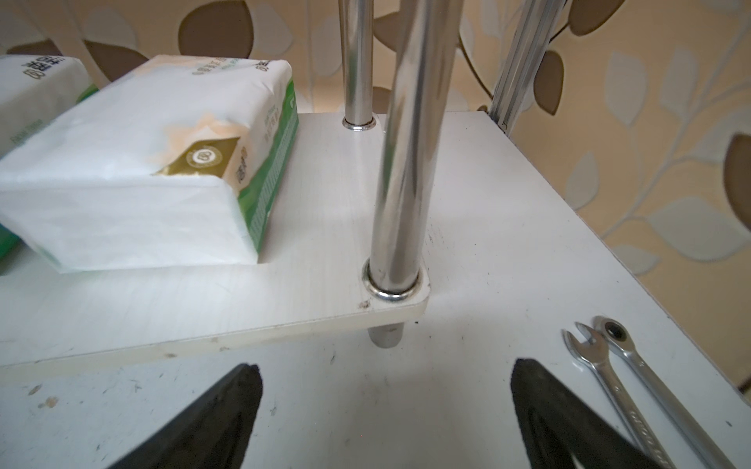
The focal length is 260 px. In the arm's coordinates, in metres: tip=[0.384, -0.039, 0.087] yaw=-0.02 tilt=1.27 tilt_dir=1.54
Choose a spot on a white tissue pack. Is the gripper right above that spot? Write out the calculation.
White tissue pack: at (144, 183)
Going straight down, the gripper lands at: (375, 431)
Gap right in the image ~ -0.090 m
Gap up in the image ~ 0.046 m
Image right, in the arm's axes = (cos(yaw), sin(yaw)) = (cos(-0.02), sin(-0.02)) = (1.000, -0.020)
Image up, in the arm's axes = (-sin(yaw), cos(yaw)) = (0.020, 1.000)
Move = gap right * image right + gap up * image up = -0.090 * (1.000, -0.020) + 0.046 * (0.020, 1.000) = (-0.089, 0.048) m
New position = tip + move = (0.384, -0.039) + (-0.089, 0.048) = (0.295, 0.009) m
Distance to move = sqrt((-0.089)**2 + 0.048**2) = 0.101 m
Lined up (within 0.02 m)? 0.101 >= 0.02, so no
